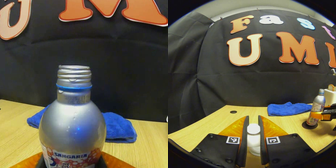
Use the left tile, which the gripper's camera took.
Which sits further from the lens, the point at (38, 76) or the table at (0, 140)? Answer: point at (38, 76)
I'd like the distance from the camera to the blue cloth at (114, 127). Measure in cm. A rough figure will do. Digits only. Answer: 26
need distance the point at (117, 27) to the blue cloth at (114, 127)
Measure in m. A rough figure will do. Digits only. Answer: 0.33
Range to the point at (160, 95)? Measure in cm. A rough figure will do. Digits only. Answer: 34
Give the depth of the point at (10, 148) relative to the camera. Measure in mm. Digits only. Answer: 193
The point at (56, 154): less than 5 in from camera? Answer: yes
